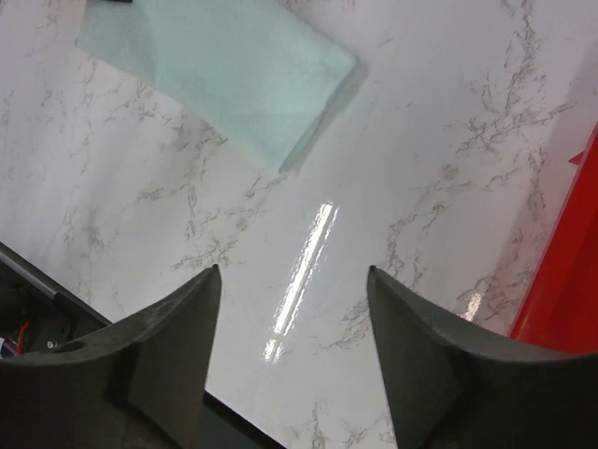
Euclidean distance, fingertips → the mint green towel near (241, 61)? 270 millimetres
Moving forward 70 millimetres along where it's aimed, does the hand stay short of the red tray near (557, 318)? no
Can you confirm the red tray near (557, 318) lies to the right of the end effector? yes
